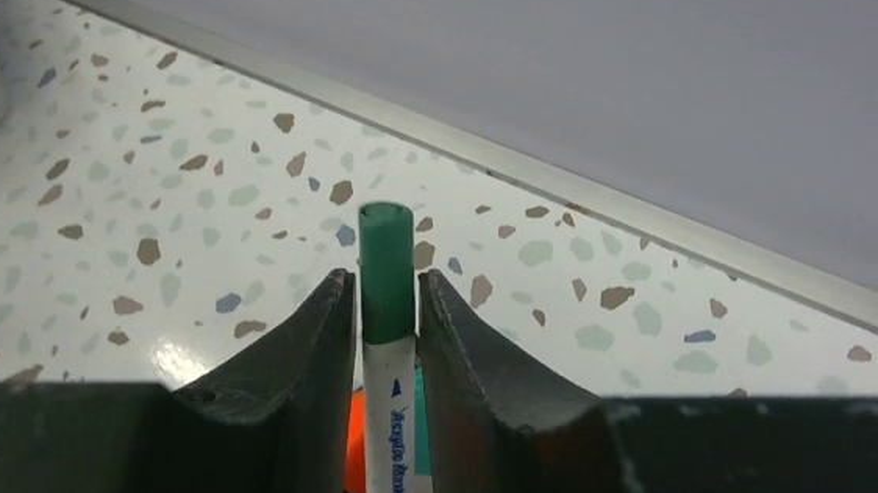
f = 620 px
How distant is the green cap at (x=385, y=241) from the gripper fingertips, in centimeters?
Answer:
2.3 centimeters
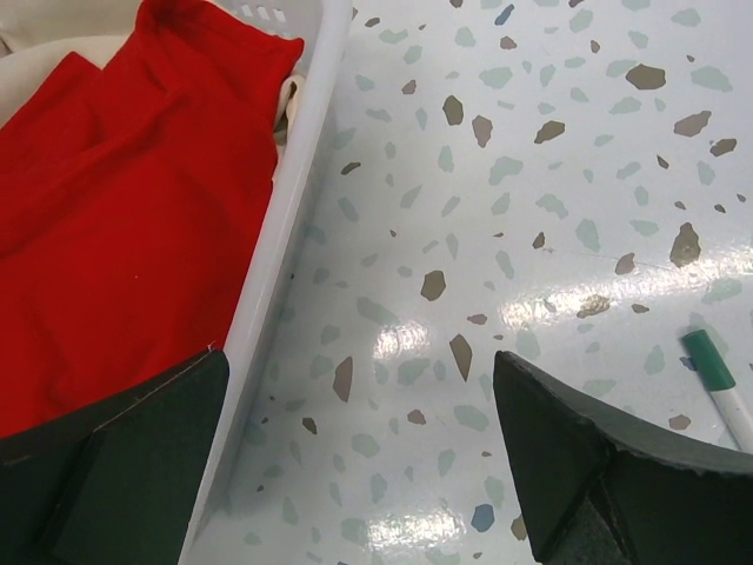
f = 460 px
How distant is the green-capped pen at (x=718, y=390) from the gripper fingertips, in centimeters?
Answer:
20.0 centimeters
